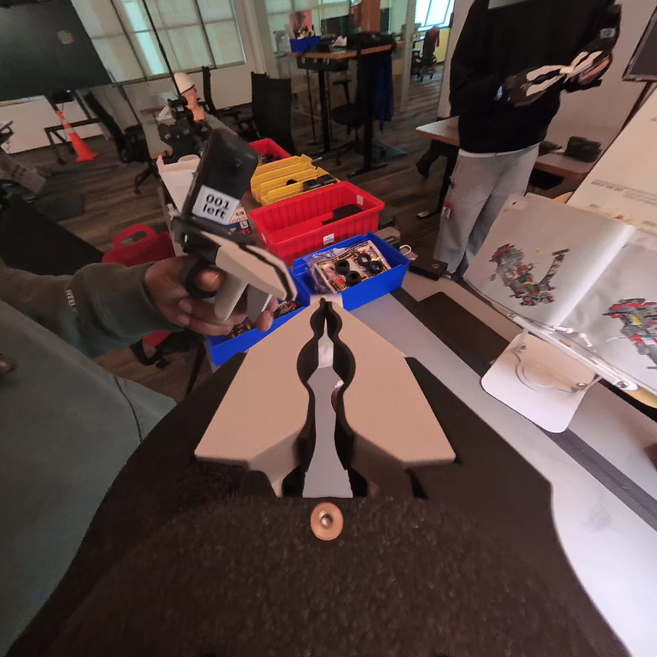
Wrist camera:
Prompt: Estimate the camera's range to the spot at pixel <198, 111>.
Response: It's roughly 116 inches from the lens.

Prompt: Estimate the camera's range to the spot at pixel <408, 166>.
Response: It's roughly 134 inches from the lens.

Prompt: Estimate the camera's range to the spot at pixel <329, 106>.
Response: It's roughly 148 inches from the lens.

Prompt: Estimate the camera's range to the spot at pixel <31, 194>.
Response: It's roughly 160 inches from the lens.

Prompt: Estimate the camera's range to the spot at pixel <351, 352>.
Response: It's roughly 4 inches from the lens.

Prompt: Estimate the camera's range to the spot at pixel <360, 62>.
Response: It's roughly 107 inches from the lens.

